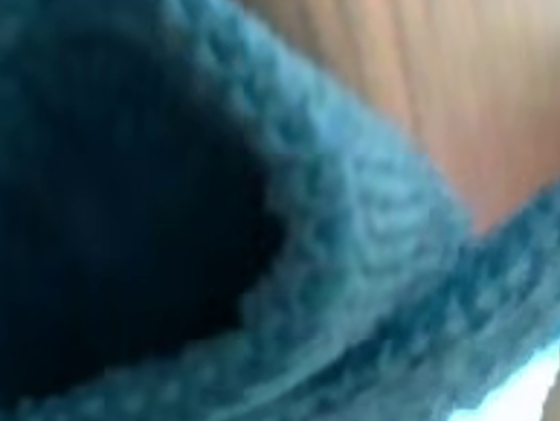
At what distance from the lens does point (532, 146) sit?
34.5 cm

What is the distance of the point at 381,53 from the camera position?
0.681 ft

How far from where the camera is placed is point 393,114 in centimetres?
22.2

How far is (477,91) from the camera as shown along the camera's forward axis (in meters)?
0.271

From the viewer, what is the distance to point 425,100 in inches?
9.39
